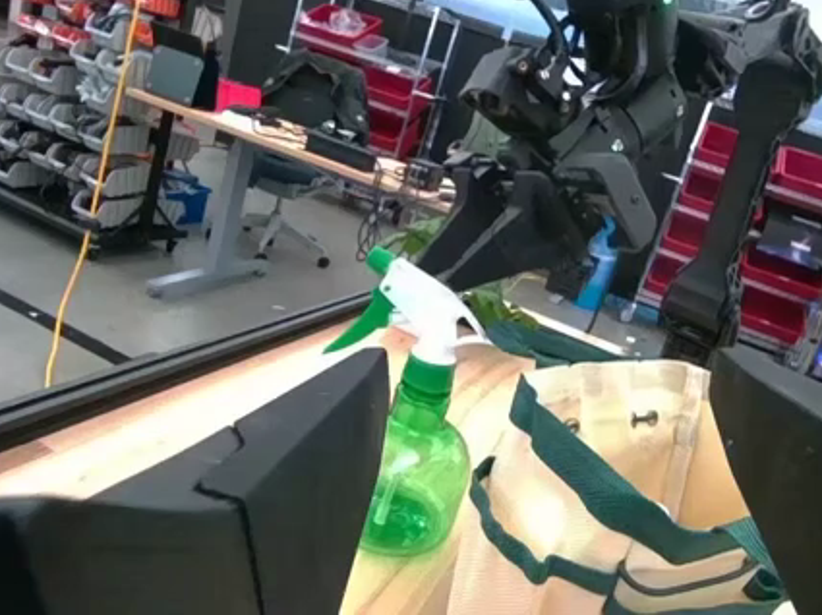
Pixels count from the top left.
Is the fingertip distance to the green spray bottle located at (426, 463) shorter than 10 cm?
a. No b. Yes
a.
